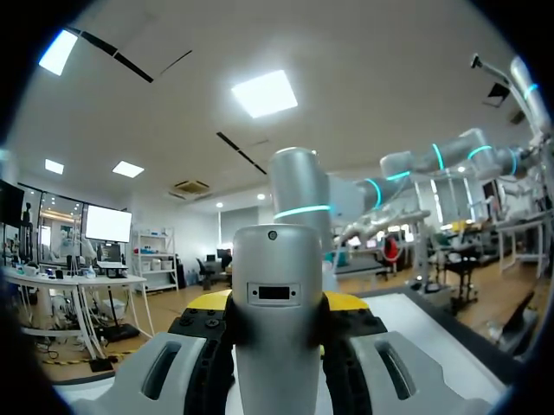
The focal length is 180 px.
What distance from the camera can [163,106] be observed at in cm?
158.7

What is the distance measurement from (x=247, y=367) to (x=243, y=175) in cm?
399.4

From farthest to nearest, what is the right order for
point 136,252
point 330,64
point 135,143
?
point 136,252, point 135,143, point 330,64

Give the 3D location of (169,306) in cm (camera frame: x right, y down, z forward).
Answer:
(-204.0, 168.8, 257.4)

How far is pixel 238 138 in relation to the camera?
8.461 ft

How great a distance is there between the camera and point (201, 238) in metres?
5.492

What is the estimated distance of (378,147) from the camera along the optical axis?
9.774 feet

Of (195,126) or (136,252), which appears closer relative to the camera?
(195,126)

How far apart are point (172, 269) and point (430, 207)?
718.6 centimetres

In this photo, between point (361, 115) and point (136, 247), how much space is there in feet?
17.674

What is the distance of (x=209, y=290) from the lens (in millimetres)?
4222

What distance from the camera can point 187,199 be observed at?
15.916ft

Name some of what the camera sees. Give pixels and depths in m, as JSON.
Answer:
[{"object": "probe", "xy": [277, 345], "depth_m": 0.071}]

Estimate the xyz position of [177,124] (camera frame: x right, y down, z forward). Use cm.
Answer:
(-139.0, -121.1, 196.6)

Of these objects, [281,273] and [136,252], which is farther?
[136,252]

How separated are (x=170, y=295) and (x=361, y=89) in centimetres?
518.0

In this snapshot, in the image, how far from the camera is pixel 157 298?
2.961 metres

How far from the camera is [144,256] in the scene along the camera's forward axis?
357.0 centimetres
